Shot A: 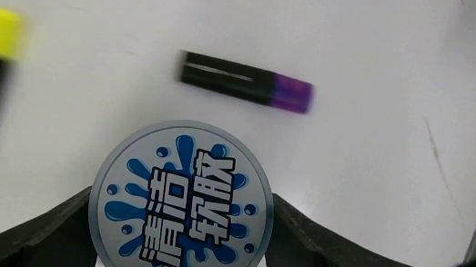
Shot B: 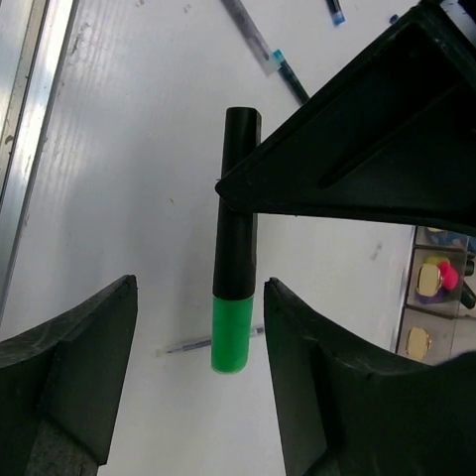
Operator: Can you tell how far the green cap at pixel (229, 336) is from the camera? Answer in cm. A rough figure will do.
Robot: Depth: 15 centimeters.
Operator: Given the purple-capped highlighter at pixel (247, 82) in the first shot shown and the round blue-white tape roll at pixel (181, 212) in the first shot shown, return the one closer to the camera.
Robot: The round blue-white tape roll is closer to the camera.
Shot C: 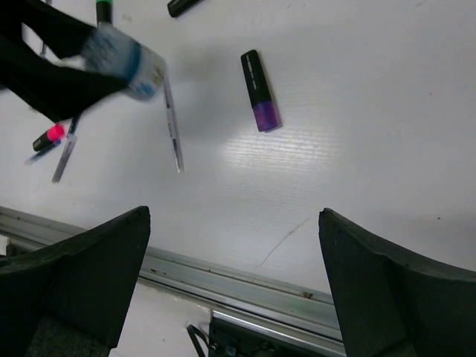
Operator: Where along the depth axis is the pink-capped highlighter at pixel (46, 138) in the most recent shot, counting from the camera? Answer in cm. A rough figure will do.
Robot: Roughly 60 centimeters from the viewpoint.
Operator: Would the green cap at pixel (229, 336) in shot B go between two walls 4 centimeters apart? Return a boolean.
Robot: True
